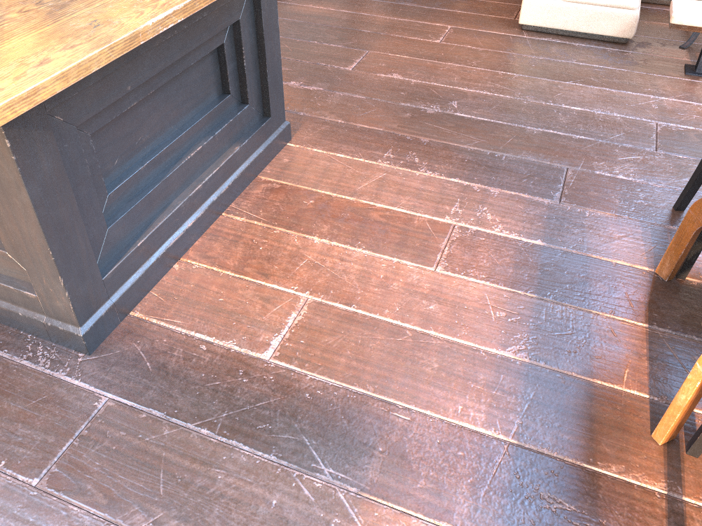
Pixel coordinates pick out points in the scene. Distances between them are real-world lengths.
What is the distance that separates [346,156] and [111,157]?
125 cm

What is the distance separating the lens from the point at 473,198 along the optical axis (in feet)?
9.24

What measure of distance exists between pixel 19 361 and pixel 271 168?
4.56ft

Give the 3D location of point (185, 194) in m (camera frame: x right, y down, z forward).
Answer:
(-0.67, -0.27, 2.48)

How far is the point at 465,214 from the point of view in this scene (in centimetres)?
273

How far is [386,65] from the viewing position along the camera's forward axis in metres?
3.89

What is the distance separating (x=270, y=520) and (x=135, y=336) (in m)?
0.85

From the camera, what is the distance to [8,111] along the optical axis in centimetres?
142

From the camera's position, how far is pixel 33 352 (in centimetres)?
214

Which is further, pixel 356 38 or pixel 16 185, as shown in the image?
pixel 356 38

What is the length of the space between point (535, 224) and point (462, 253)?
0.39 meters

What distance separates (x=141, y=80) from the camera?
81.6 inches

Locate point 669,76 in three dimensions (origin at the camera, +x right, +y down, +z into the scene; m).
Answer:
(1.97, -1.16, 3.78)

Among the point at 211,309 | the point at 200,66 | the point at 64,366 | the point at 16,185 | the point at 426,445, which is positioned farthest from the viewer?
the point at 200,66

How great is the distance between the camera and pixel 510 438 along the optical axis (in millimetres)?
1905

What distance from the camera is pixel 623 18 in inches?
158

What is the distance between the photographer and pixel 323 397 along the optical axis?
2012mm

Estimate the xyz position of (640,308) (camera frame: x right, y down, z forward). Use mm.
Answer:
(1069, 165, 2308)

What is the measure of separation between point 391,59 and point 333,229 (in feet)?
5.90

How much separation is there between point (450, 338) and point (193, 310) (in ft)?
3.08

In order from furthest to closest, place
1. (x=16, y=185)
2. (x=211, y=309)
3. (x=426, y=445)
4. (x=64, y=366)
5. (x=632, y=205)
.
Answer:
(x=632, y=205) > (x=211, y=309) > (x=64, y=366) > (x=426, y=445) > (x=16, y=185)

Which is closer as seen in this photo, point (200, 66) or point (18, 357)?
point (18, 357)

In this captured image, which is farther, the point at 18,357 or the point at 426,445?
the point at 18,357
